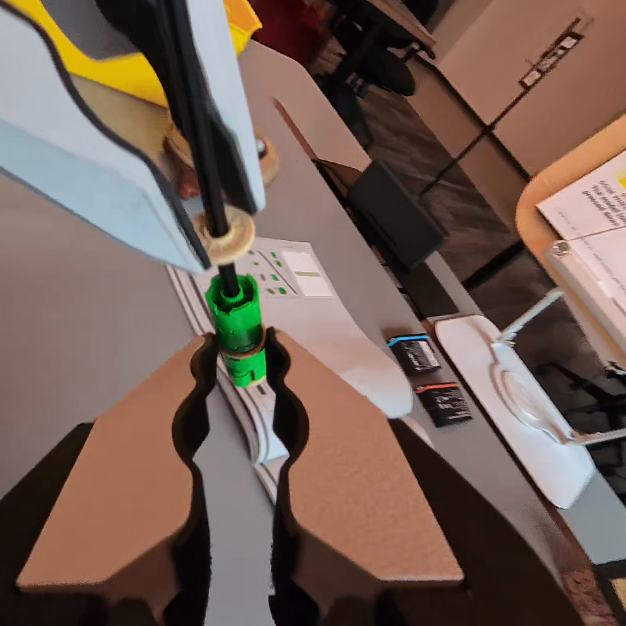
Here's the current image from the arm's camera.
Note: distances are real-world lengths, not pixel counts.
pixel x=254, y=251 to pixel x=193, y=236 dist:
11.5 in
pixel x=193, y=236 observed depth:
3.7 in
3D dist pixel x=251, y=566 to pixel x=204, y=119:
8.2 in
pixel x=251, y=566 depth:
8.1 in
distance pixel x=377, y=312 to pixel x=378, y=61:
109.6 in
greater camera distance (pixel x=377, y=312, pixel x=299, y=152):
Pixel x=299, y=152
